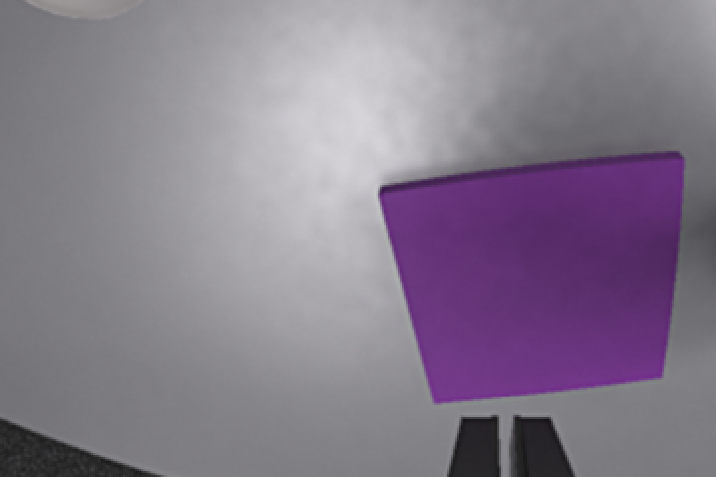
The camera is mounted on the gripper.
If I'm looking through this camera, how far away is the tile at 539,273? Answer in cm. In camera coordinates, the tile at 539,273 has a depth of 15.4 cm.
Teleop check — nudging the hand 3 cm forward, would it still be short of the point at 450,450? yes
Tell me the distance from the viewpoint to the point at 88,267. Answer in cm. In this image, the depth of the point at 88,267 is roughly 16.4 cm.
How far across, left or right, is the tile at 539,273 from the jaws? Answer in cm. The left/right displacement of the tile at 539,273 relative to the tool tip is 1.2 cm right.
